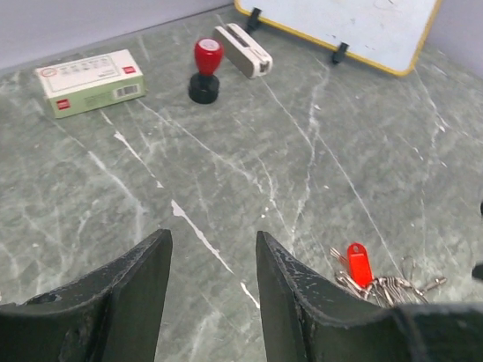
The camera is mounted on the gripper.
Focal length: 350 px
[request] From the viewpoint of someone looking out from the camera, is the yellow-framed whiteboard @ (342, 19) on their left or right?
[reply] right
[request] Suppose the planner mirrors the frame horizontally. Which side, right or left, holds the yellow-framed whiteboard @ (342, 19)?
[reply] left
